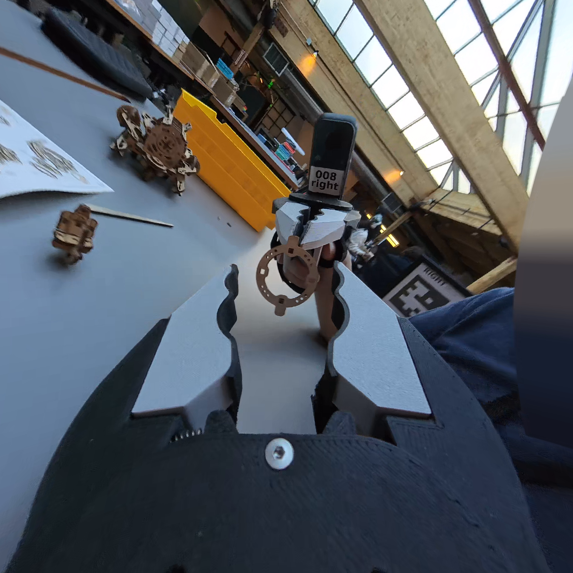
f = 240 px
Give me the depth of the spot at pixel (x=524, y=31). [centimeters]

Looks like 395.4 cm.

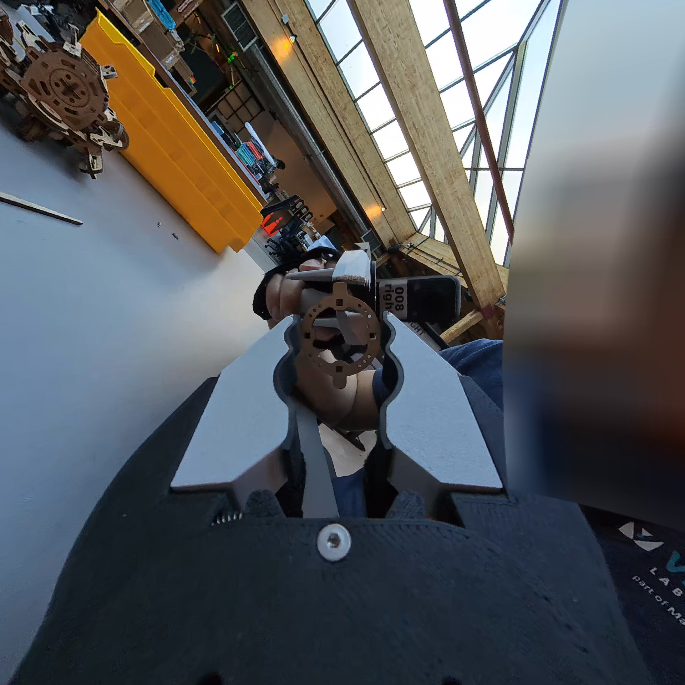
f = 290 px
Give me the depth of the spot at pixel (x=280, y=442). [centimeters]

Looks like 7.2 cm.

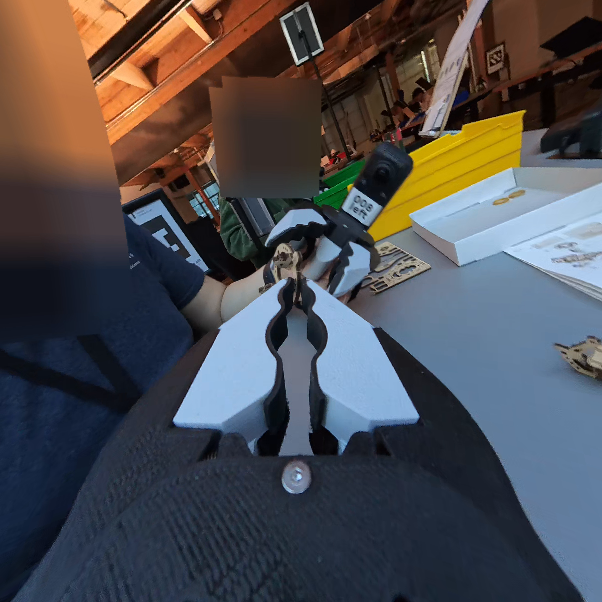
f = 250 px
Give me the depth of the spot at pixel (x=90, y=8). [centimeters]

Looks like 285.5 cm.

